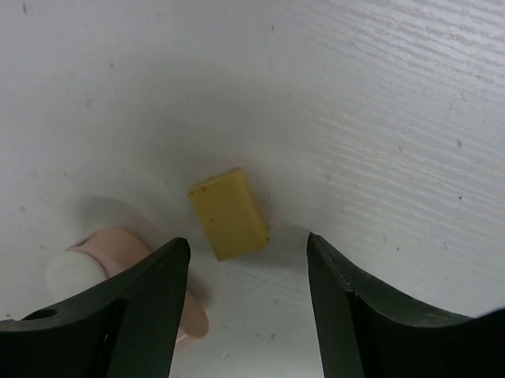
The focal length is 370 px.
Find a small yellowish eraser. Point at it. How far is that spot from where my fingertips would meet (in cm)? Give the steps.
Where the fingertips would meet: pixel (247, 244), depth ~ 14.9 cm
Small yellowish eraser: pixel (224, 203), depth ~ 14.1 cm
Forward = object depth - fingertip depth = 14.1 - 14.9 = -0.8 cm
Right of the fingertips ~ -0.9 cm
Down from the fingertips ~ -1.7 cm
Straight-line distance = sqrt(forward**2 + right**2 + down**2) = sqrt((-0.8)**2 + (-0.9)**2 + (-1.7)**2) = 2.1 cm
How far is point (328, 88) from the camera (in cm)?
13.4
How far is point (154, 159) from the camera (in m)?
0.150
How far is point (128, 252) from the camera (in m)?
0.149
